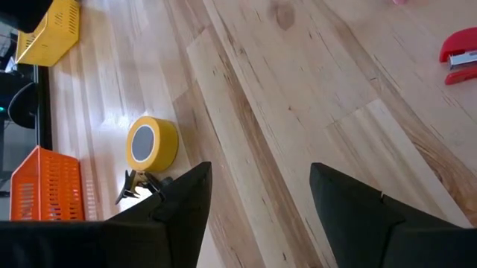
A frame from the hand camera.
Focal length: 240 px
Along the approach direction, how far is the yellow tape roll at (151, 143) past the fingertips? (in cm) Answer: 14.1 centimetres.
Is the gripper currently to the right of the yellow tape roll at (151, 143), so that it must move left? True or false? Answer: True.
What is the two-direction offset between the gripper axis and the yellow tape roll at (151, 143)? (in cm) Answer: Left: 10.5 centimetres, then down: 3.9 centimetres.
